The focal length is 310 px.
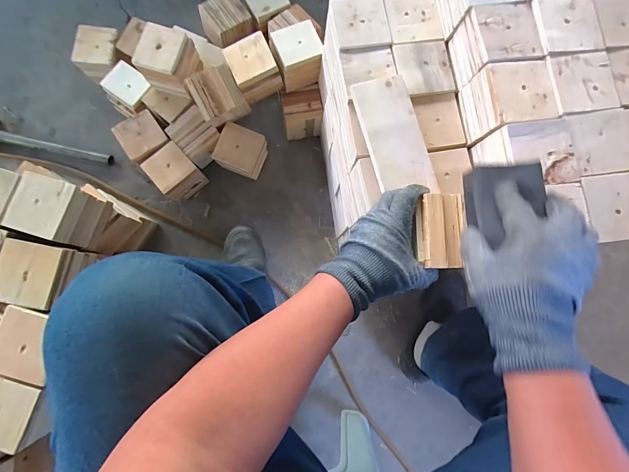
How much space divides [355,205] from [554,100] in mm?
321

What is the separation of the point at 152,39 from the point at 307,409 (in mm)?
869

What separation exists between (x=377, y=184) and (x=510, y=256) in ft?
0.78

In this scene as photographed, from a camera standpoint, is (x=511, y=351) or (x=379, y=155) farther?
(x=379, y=155)

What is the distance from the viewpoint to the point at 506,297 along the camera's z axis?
0.28 meters

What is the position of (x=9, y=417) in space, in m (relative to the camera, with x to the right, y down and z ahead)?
(-0.446, 0.265, 0.459)

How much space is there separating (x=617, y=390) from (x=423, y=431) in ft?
1.59

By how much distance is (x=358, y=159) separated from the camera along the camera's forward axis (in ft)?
1.65

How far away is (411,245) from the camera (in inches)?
15.29

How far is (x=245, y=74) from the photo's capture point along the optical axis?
0.66 m

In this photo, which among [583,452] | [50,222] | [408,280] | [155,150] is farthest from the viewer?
[155,150]

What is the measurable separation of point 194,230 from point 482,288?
65.9 centimetres

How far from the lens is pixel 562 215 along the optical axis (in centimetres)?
30.6

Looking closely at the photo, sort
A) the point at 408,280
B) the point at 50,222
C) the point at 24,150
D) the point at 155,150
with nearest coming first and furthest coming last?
the point at 408,280
the point at 50,222
the point at 155,150
the point at 24,150

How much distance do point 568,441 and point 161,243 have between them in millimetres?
785

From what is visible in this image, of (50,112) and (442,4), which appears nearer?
(442,4)

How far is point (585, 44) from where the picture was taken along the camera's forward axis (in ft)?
1.50

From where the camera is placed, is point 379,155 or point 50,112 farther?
point 50,112

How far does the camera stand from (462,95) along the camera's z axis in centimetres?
51.5

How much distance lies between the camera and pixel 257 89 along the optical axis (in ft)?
2.27

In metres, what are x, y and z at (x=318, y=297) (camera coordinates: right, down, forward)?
(0.004, 0.065, 0.333)

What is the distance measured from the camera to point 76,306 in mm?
247

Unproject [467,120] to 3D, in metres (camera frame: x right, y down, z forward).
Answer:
(0.249, -0.188, 0.510)
